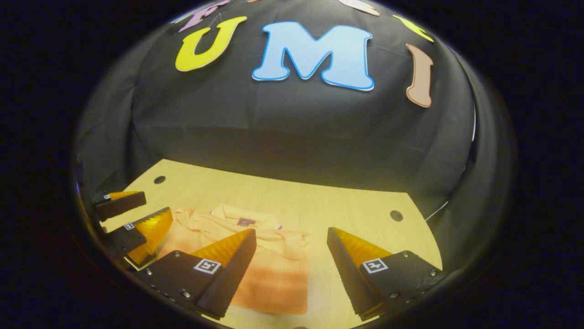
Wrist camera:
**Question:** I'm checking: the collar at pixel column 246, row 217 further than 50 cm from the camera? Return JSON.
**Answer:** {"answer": false}

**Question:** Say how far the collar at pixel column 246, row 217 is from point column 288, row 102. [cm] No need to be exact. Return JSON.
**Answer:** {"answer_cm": 36}

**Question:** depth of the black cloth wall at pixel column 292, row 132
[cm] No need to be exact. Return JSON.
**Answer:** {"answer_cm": 41}

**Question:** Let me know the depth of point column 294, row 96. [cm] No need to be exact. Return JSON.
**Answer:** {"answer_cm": 36}

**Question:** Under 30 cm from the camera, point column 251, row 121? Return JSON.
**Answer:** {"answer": false}

